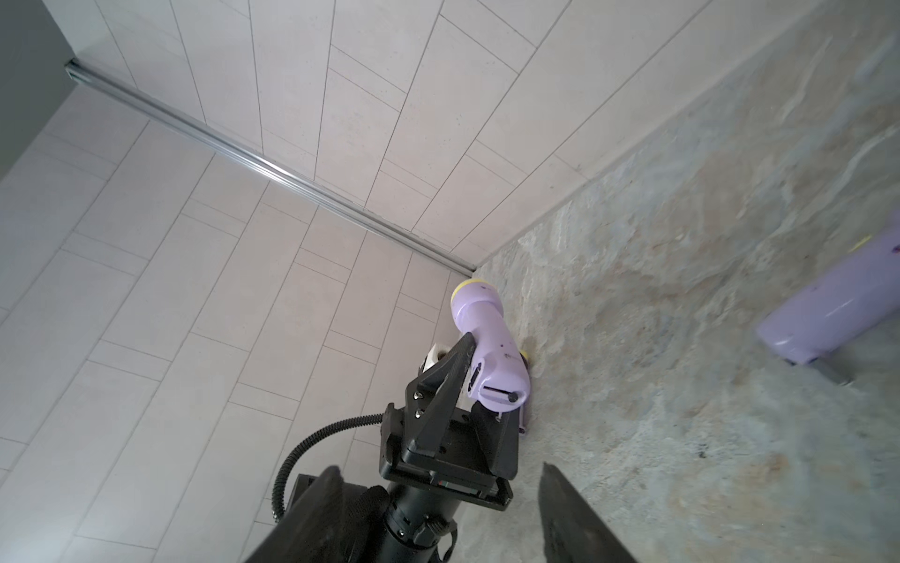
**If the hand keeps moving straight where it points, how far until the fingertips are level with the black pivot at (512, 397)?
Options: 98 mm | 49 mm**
98 mm

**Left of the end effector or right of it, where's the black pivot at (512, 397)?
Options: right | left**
right

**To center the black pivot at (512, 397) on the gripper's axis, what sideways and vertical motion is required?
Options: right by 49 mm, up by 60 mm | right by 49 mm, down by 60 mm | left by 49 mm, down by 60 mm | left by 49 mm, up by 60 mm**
right by 49 mm, down by 60 mm

